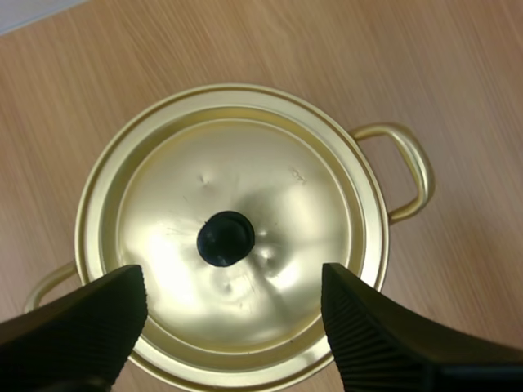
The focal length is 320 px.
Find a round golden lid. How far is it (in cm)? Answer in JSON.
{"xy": [231, 189], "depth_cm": 18.0}
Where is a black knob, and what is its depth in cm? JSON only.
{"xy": [225, 237], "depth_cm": 14.9}
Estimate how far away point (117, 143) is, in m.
0.178
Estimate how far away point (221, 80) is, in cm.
24.4
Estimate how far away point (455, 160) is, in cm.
24.4
